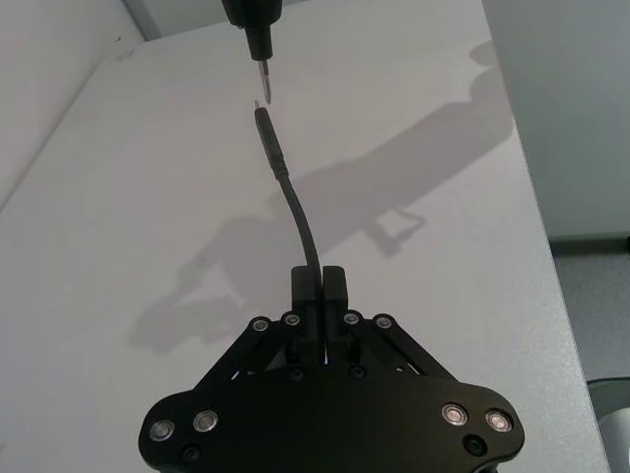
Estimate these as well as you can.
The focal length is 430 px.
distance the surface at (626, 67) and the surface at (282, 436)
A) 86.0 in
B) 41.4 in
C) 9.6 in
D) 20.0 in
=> B
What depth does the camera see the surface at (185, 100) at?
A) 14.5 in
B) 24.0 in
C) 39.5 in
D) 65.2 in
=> B
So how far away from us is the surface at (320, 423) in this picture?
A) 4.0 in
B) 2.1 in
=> A
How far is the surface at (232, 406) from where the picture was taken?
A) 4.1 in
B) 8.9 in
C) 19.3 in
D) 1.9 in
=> A
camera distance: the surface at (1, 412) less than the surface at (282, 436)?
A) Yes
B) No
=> B
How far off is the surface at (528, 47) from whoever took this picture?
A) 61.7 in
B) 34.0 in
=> B
